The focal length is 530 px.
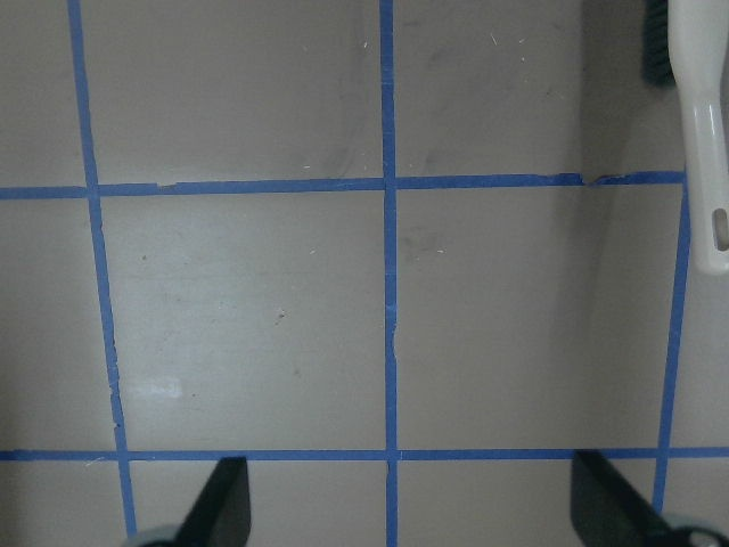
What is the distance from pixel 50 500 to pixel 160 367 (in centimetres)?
17.9

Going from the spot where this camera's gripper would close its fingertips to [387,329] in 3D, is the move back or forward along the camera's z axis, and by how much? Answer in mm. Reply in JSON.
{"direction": "forward", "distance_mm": 291}

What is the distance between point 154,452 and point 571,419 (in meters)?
0.376

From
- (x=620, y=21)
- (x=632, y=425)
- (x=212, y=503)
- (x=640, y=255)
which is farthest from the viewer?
(x=632, y=425)

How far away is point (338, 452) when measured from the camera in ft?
1.564

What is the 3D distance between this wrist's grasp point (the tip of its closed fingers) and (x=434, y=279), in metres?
0.290

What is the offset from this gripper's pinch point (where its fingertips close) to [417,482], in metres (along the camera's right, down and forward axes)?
(0.035, 0.131, 0.320)

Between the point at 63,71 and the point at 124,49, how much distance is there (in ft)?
0.175

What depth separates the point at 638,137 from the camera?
0.414 metres

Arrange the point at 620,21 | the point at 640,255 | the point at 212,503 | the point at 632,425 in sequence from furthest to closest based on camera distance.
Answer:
the point at 632,425 > the point at 640,255 > the point at 620,21 > the point at 212,503

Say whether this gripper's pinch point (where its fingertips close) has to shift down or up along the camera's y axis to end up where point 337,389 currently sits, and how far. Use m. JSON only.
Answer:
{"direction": "down", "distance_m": 0.042}

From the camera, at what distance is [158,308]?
1.490ft

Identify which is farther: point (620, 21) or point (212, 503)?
point (620, 21)

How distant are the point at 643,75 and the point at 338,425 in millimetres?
378

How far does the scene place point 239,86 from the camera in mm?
415

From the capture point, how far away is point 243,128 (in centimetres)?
42.2

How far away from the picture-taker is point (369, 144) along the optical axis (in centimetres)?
42.1

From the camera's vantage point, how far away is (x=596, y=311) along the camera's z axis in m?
0.443

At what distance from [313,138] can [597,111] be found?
0.223 metres

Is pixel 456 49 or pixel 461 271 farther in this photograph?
pixel 461 271

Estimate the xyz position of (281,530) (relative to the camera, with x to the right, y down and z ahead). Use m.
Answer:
(-0.079, 0.239, 0.495)

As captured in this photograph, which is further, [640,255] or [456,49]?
[640,255]

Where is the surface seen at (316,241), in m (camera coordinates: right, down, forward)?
(-0.041, -0.028, 0.438)

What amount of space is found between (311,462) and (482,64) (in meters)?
0.367

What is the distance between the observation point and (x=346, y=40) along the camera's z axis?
15.99 inches

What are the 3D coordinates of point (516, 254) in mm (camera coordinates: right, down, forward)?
(124, -17, 435)

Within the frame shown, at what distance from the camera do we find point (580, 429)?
1.526ft
